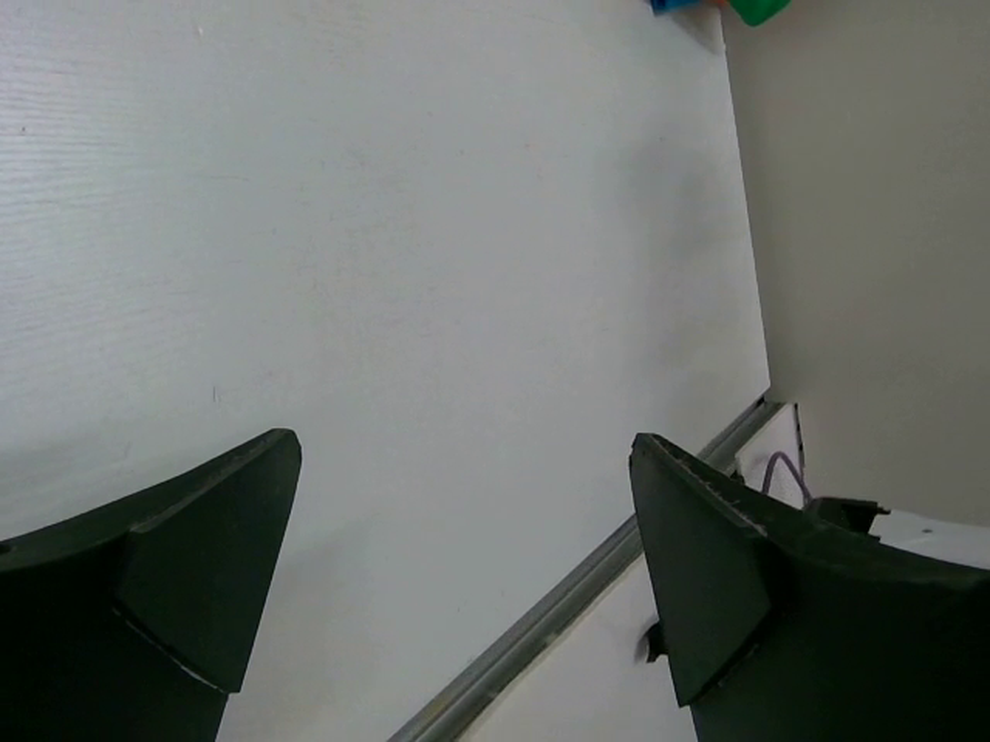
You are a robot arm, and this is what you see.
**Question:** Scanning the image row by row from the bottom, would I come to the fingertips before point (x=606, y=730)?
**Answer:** No.

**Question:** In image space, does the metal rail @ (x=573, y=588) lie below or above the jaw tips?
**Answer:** In the photo, the metal rail @ (x=573, y=588) is below the jaw tips.

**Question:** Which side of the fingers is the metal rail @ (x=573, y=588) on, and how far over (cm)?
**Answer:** 7.0 cm to the right to line up with the metal rail @ (x=573, y=588).

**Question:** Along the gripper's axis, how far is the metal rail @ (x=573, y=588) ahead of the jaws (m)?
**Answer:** It's 0.078 m.

